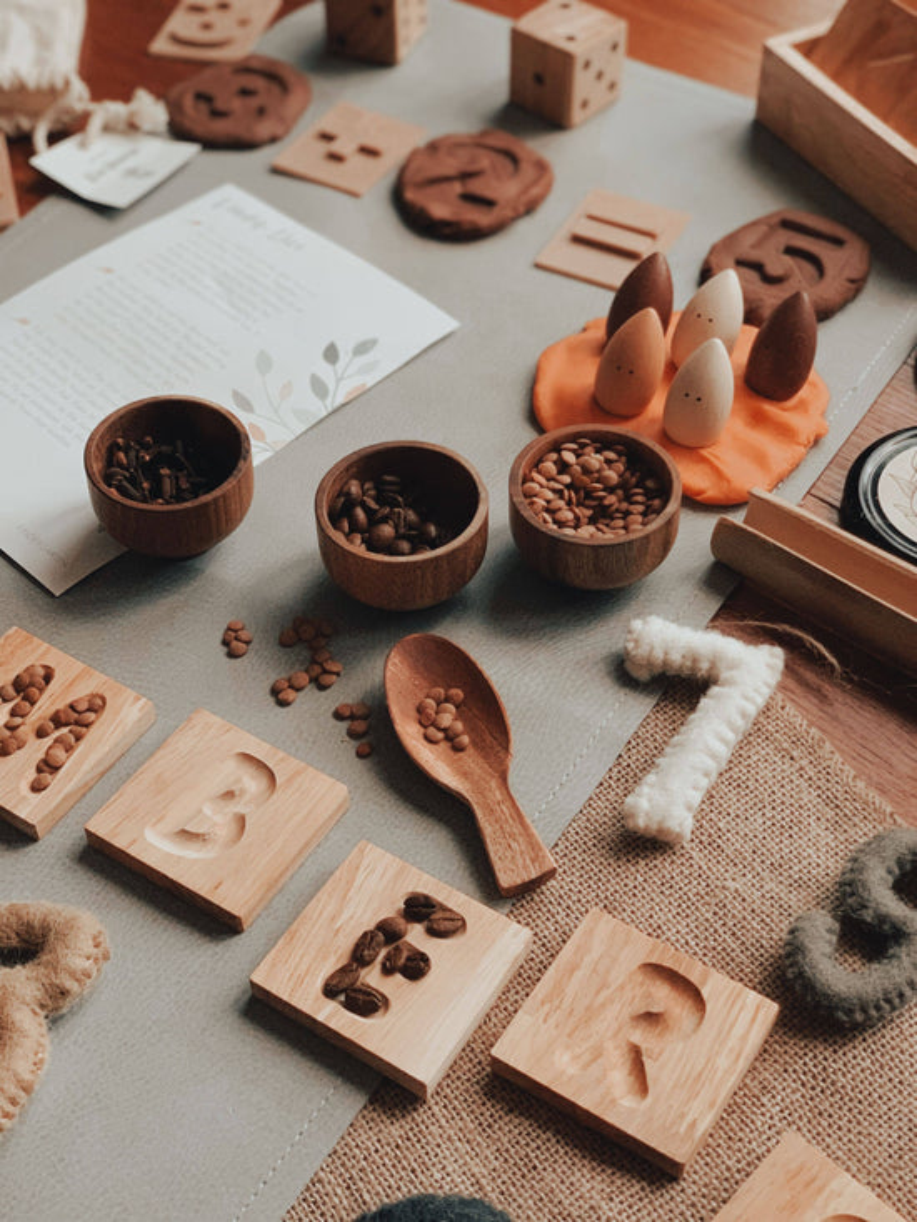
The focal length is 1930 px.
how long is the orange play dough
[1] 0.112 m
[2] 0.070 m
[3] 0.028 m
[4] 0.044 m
1

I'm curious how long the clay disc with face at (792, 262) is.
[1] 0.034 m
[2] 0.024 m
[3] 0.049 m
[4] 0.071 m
4

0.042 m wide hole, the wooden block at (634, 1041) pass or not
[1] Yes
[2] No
2

